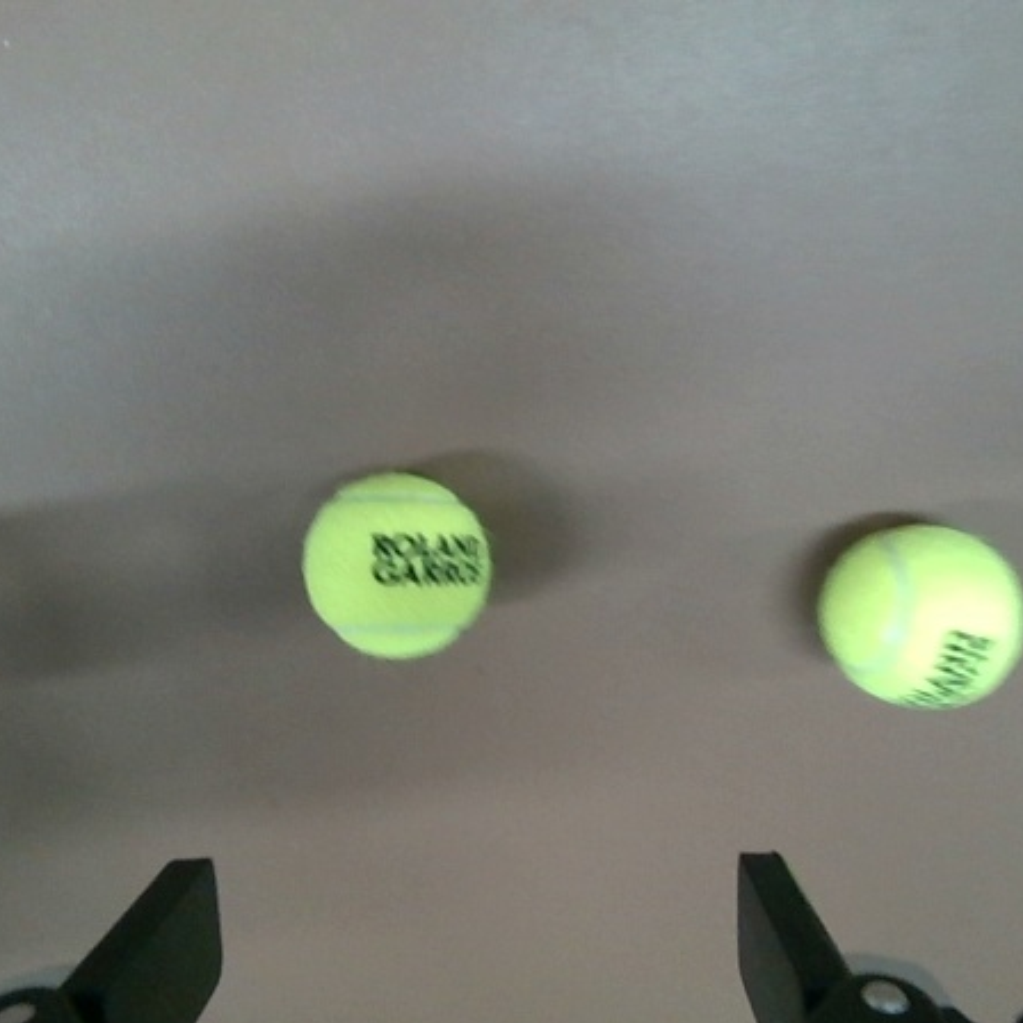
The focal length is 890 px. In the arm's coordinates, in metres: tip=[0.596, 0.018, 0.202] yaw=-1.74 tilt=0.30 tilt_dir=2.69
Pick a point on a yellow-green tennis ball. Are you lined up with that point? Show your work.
Yellow-green tennis ball: pixel (921, 615)
Going straight down, the gripper lands at: (549, 496)
Gap right in the image ≈ 0.131 m
Gap up in the image ≈ -0.021 m
Image right, in the arm's axes = (cos(yaw), sin(yaw)) = (cos(-1.74), sin(-1.74)) = (-0.168, -0.986)
Image up, in the arm's axes = (-sin(yaw), cos(yaw)) = (0.986, -0.168)
Move = gap right · image right + gap up · image up = 0.131 · (-0.168, -0.986) + (-0.021) · (0.986, -0.168) = (-0.043, -0.126) m
Goal = tip + move = (0.596, 0.018) + (-0.043, -0.126) = (0.553, -0.108) m
Length of the move = √((-0.043)² + (-0.126)²) = 0.133 m
Lined up (within 0.02 m)? 0.133 ≥ 0.02, so no
